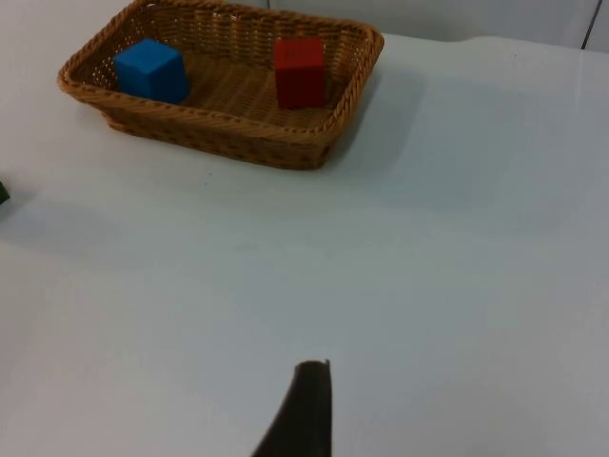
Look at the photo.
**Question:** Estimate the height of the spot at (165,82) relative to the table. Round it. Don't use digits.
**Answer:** Four centimetres

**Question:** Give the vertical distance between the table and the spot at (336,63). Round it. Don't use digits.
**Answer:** Three centimetres

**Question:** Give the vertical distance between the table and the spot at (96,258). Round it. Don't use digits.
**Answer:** Zero centimetres

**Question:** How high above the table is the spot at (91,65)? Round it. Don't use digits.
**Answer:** Five centimetres

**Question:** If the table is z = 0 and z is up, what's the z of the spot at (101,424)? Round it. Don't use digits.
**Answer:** Zero centimetres

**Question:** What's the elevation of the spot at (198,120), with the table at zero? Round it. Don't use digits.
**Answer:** Six centimetres

